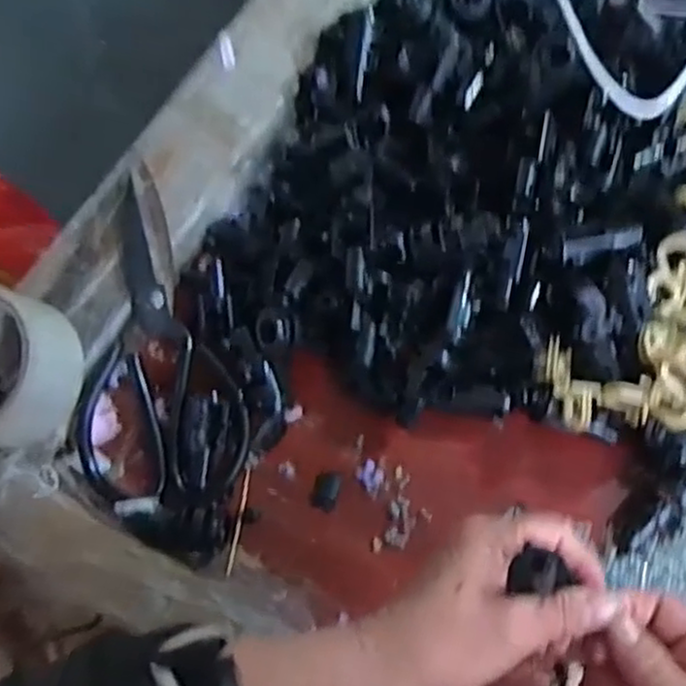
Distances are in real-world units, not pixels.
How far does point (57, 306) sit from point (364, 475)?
0.211 m

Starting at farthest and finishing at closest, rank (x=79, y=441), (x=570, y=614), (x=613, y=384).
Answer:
(x=79, y=441) > (x=613, y=384) > (x=570, y=614)

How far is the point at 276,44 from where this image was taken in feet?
1.677

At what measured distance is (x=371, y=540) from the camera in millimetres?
422

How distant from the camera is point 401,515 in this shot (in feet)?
1.390

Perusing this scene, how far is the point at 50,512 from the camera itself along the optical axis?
43.3 centimetres

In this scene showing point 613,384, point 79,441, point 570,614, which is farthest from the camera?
point 79,441

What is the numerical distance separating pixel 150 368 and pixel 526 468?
23.8cm

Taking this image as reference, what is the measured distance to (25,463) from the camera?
0.448 meters

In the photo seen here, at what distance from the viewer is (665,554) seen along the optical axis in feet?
1.301

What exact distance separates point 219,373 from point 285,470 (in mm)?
70

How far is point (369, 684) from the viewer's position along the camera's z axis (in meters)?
0.297

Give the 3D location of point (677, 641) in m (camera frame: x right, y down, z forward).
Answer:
(0.145, 0.129, 0.305)

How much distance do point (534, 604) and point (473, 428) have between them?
0.499 ft

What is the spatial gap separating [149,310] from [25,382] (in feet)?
0.259

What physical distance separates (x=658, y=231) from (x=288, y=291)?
218 millimetres

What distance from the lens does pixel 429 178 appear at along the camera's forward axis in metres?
0.445

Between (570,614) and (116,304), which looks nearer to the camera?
(570,614)

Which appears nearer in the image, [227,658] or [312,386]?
[227,658]

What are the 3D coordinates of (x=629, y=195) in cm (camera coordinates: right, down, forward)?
(17.8, -9.1, 44.7)

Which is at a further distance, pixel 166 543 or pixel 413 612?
pixel 166 543

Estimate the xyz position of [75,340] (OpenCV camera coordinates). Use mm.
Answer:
(-157, -1, 448)

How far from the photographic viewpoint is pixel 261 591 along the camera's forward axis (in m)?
0.421
